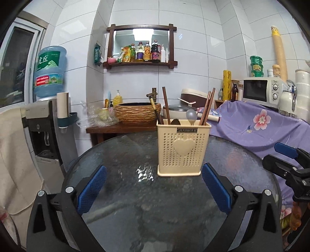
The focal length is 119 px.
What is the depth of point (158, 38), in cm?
103.0
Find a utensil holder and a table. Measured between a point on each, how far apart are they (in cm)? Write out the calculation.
Utensil holder: pixel (183, 147), depth ≈ 29.9 cm
Table: pixel (120, 155), depth ≈ 45.2 cm
Offset across the image ≈ 21.8 cm
Depth offset = 45.2 - 29.9 = 15.3 cm
Distance = sqrt(offset across the image^2 + depth offset^2) = sqrt(21.8^2 + 15.3^2) = 26.6 cm
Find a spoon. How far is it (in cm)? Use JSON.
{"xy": [191, 115], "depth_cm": 34.2}
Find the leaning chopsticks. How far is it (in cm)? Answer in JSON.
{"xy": [207, 105], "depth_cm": 33.4}
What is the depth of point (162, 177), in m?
0.33
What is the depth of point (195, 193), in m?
0.26
